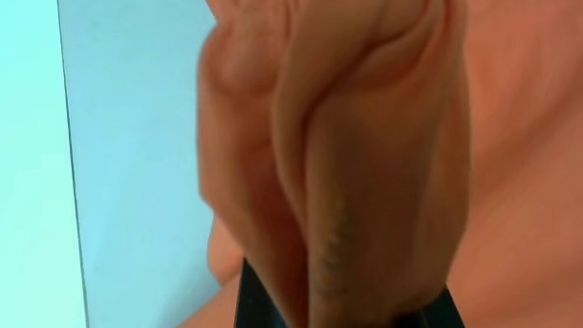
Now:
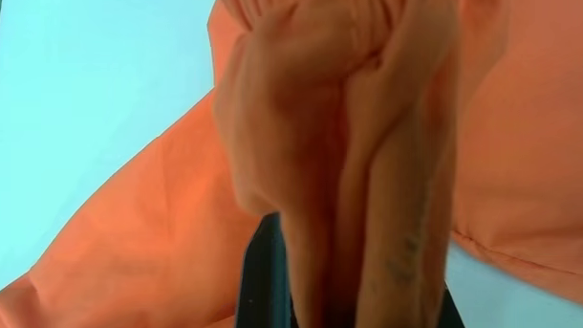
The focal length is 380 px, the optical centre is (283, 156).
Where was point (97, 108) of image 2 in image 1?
[157, 232]
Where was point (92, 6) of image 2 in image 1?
[134, 154]
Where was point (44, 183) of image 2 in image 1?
[129, 298]
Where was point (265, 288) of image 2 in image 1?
on the gripper
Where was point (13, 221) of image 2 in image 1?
out of view
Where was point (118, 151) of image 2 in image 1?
[182, 261]
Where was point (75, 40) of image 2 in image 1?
[128, 183]
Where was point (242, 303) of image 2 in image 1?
on the gripper
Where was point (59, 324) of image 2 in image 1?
out of view
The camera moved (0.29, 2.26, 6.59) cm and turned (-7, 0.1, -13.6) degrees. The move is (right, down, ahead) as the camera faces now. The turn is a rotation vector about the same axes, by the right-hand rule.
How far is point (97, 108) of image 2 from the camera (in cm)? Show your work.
Match in image 1: (157, 232)
Lens distortion: small
Corrected for the turn = (157, 232) rotated by (7, -0.1, 13.6) degrees = (149, 154)
Shift in x = 149 - 97 = 52 px
Pixels from centre = 149 - 283 = -134 px
Depth = (focal length * move right - pixels from centre * move ahead) / shift = (380 * 0.29 - (-134) * 6.59) / 52 = (110.2 - (-883.06)) / 52 = 993.26 / 52 = 19.1 cm
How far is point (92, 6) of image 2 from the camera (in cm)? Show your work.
Match in image 1: (134, 154)
Lens distortion: small
Corrected for the turn = (134, 154) rotated by (7, -0.1, 13.6) degrees = (141, 72)
Shift in y = 72 - 6 = 66 px
Pixels from centre = 72 - 156 = -84 px
Depth = (focal length * move down - pixels from centre * move ahead) / shift = (380 * 2.26 - (-84) * 6.59) / 66 = (858.8 - (-553.56)) / 66 = 1412.36 / 66 = 21.4 cm
